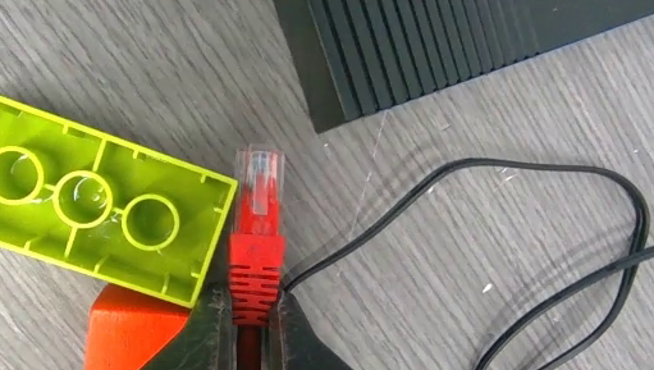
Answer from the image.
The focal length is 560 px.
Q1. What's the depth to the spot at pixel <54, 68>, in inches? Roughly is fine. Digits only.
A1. 5

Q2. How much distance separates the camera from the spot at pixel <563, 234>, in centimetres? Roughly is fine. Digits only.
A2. 17

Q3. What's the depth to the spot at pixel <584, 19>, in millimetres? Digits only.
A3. 141

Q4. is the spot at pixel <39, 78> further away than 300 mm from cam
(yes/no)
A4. no

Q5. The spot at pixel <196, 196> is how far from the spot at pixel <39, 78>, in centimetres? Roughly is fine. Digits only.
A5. 5

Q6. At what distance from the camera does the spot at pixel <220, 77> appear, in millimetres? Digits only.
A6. 147

